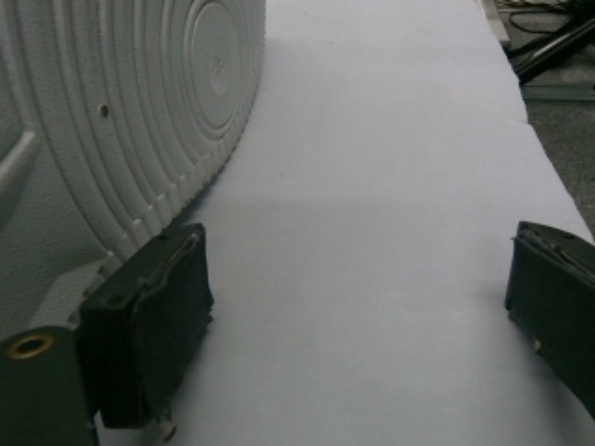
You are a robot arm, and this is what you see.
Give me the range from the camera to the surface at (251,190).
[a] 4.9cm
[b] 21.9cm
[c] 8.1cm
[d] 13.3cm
[d]

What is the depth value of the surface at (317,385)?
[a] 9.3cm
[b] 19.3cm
[a]

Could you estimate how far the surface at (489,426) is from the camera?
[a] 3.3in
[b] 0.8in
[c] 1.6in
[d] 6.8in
[a]

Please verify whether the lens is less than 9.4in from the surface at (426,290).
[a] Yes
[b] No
[a]

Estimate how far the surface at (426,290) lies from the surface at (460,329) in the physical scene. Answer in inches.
0.5in

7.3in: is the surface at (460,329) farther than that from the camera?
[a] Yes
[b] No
[b]

